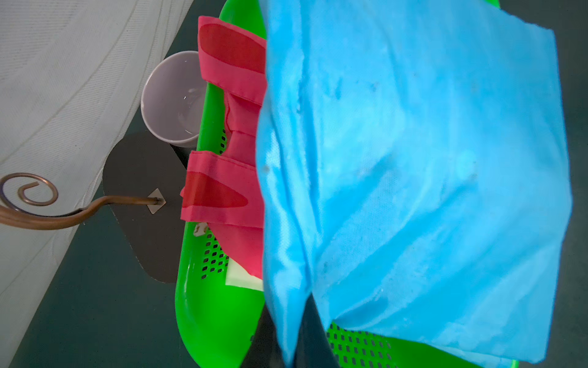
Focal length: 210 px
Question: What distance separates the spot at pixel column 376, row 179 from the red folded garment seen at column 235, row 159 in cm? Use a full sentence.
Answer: The straight-line distance between the spot at pixel column 376, row 179 and the red folded garment seen at column 235, row 159 is 14.1 centimeters.

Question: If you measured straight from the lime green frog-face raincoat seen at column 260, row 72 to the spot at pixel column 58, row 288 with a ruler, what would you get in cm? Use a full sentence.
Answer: I don't see the lime green frog-face raincoat anywhere in the frame.

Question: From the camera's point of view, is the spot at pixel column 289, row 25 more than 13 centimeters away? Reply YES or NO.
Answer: NO

